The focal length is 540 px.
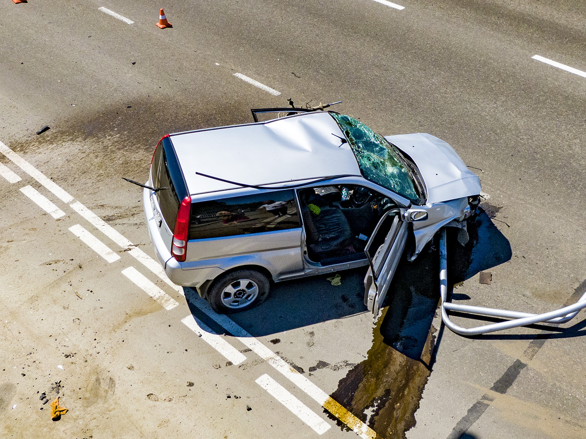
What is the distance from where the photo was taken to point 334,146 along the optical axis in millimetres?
6053

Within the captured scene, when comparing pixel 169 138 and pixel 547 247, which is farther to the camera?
pixel 547 247

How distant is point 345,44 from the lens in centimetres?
1060

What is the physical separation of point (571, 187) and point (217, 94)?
233 inches

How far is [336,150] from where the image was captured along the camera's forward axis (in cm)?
600

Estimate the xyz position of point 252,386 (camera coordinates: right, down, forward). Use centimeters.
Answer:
(-41, 171, 553)

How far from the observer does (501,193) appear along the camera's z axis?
7.66 metres

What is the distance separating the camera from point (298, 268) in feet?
19.9

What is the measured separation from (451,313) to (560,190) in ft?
9.45

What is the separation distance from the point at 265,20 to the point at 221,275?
24.0ft

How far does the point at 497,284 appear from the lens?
6.56 meters

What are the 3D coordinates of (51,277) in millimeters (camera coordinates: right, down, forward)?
(-2886, 690, 6528)

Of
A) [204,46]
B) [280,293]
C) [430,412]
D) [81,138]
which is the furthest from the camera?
[204,46]

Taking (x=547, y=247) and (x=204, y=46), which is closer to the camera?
(x=547, y=247)

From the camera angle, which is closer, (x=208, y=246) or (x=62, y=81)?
(x=208, y=246)

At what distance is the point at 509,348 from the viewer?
594 centimetres

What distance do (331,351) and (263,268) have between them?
1160 millimetres

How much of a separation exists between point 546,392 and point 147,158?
245 inches

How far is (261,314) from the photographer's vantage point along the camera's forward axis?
20.4ft

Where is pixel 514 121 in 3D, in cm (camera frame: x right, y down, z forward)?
(362, -160, 878)

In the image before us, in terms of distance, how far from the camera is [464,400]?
547 centimetres

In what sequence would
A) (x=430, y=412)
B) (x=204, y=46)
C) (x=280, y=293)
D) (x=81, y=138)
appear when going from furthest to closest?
(x=204, y=46) → (x=81, y=138) → (x=280, y=293) → (x=430, y=412)

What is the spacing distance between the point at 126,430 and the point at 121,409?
9.2 inches
